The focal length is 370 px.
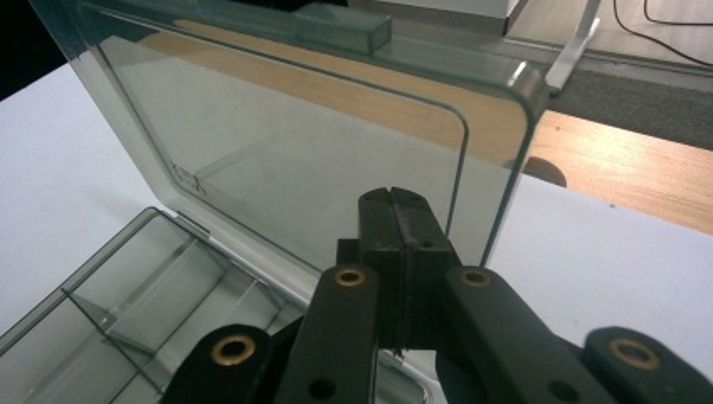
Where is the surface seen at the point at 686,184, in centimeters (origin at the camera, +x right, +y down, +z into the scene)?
(23.7, -1.3, 25.9)

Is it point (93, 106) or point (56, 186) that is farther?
point (93, 106)

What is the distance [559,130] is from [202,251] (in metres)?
0.29

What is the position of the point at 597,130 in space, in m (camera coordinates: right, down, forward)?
(0.201, -0.060, 0.300)

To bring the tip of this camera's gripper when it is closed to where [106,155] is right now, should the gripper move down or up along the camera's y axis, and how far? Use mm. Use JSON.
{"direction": "up", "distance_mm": 52}

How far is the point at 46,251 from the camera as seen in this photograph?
0.899 feet

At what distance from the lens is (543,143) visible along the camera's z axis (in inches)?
11.76

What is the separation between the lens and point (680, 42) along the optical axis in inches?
52.62

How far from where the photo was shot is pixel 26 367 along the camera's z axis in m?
0.20

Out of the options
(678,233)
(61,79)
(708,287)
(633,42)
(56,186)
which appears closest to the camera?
(708,287)

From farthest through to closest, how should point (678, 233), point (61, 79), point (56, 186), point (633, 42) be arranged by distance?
point (633, 42) → point (61, 79) → point (56, 186) → point (678, 233)

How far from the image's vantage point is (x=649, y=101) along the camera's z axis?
1167 millimetres

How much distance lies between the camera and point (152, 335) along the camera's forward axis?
0.20 m

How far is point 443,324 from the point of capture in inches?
3.08

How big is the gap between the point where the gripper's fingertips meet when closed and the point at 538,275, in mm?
144

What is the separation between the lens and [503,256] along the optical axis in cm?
22.1

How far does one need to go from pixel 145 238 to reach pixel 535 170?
281 mm

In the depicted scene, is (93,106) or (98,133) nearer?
(98,133)

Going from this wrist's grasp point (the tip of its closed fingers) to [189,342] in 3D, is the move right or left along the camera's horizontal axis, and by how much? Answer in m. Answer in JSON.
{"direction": "left", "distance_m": 0.107}

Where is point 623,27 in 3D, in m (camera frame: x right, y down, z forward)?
(1.058, -0.690, 1.427)

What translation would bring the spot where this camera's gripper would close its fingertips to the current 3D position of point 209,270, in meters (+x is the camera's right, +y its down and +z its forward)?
(-0.098, 0.033, 0.111)

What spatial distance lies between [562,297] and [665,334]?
4.8 centimetres

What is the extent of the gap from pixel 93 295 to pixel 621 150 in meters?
0.38

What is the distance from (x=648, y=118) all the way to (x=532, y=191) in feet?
3.96

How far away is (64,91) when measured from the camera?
0.41m

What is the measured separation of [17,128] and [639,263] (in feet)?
1.82

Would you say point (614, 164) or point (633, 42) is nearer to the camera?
point (614, 164)
